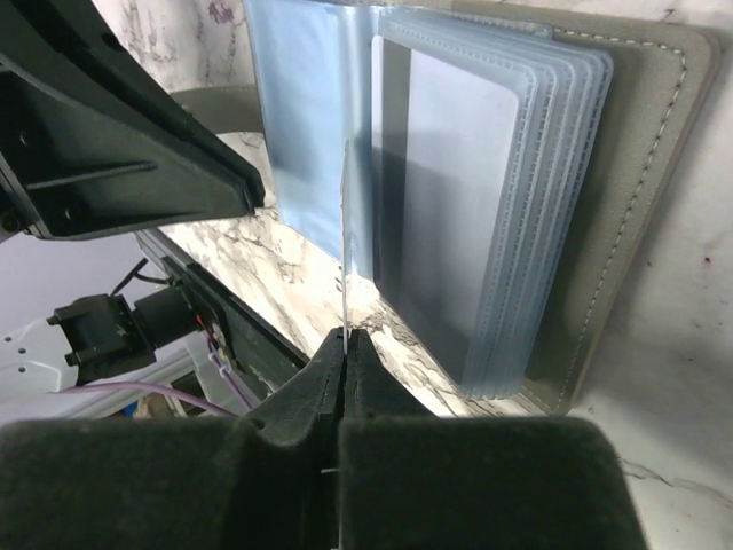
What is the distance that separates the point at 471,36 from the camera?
3.74 inches

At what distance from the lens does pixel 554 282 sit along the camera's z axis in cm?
11.5

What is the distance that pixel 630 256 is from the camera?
0.10 meters

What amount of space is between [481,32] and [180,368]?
846mm

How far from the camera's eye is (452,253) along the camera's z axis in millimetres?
114

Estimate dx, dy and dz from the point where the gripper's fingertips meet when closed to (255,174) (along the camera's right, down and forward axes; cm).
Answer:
(-3.9, -6.0, 2.6)

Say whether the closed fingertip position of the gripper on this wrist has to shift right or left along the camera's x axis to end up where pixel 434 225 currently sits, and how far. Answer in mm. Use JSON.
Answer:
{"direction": "right", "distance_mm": 23}

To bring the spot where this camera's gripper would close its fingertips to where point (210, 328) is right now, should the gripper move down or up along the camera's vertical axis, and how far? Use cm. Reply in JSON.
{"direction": "down", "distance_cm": 3.8}

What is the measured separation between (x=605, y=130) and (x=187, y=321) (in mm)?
515

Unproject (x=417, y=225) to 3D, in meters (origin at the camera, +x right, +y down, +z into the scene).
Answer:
(0.013, -0.015, 0.125)

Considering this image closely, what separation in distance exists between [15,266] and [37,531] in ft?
2.68

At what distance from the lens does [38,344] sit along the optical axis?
0.43m

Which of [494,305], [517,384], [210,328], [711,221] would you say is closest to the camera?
[711,221]

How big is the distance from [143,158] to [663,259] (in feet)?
0.54

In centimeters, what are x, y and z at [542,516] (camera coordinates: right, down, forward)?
(1.1, 1.6, 2.9)

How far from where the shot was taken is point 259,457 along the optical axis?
4.1 centimetres

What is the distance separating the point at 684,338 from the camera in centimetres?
9.9

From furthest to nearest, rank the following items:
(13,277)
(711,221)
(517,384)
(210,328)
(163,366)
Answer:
(163,366) → (13,277) → (210,328) → (517,384) → (711,221)

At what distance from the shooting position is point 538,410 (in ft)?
0.48

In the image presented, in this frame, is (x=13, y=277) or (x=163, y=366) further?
(x=163, y=366)

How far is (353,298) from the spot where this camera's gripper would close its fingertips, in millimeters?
71

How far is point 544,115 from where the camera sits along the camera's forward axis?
0.264 feet

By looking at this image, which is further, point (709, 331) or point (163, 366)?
point (163, 366)

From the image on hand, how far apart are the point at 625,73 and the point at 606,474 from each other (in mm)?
81

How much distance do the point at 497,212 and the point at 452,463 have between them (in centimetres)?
7.1

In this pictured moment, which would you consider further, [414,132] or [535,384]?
[535,384]

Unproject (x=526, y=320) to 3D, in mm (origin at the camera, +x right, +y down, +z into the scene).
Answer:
(39, 11, 113)
